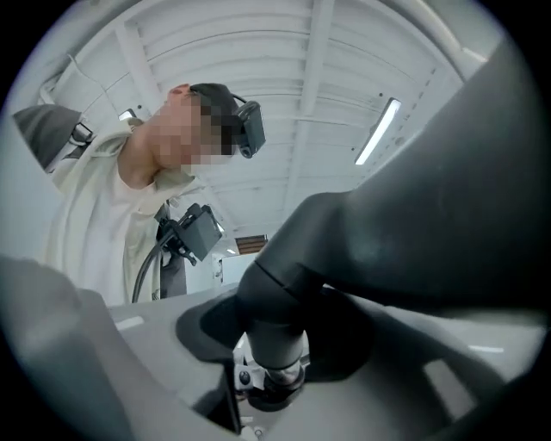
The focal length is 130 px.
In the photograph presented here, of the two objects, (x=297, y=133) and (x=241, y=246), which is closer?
(x=297, y=133)

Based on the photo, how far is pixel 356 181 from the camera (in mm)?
2865

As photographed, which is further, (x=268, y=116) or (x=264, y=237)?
(x=264, y=237)

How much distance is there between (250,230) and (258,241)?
93.8 cm

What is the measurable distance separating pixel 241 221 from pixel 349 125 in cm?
377.1

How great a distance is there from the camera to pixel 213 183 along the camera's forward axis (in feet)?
7.815

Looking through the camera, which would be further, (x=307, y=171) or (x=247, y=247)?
(x=247, y=247)

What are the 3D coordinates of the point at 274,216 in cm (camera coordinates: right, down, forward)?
(-6.7, -10.3, 416.7)

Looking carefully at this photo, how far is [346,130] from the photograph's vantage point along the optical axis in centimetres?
161.3

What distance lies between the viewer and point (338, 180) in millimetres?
2791

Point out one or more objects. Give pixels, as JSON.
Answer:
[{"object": "black floor nozzle", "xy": [414, 215]}]

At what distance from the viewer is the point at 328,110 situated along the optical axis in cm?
133.7

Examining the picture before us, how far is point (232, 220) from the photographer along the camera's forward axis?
3.990m

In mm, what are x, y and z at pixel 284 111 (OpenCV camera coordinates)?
(104, -1366, 1355)

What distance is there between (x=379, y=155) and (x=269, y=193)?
2.530 meters

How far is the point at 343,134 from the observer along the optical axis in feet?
5.545

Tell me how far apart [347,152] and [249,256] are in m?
3.240

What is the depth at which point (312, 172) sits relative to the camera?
8.131 feet
